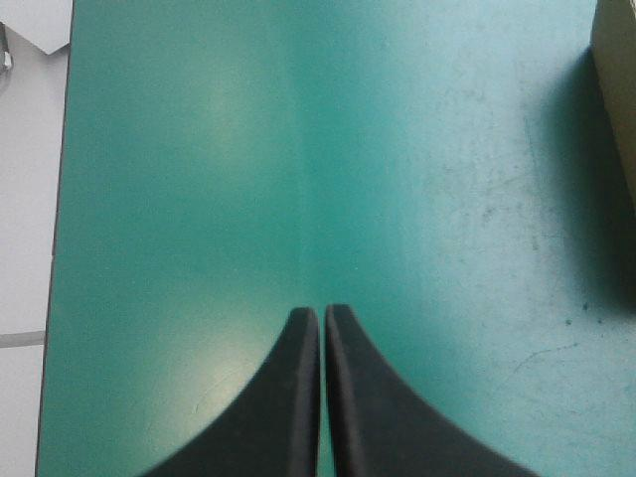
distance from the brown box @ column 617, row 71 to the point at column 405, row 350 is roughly 0.206 meters
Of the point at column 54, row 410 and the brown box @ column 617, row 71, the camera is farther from the point at column 54, row 410.
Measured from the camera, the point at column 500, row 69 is 0.340 meters away.
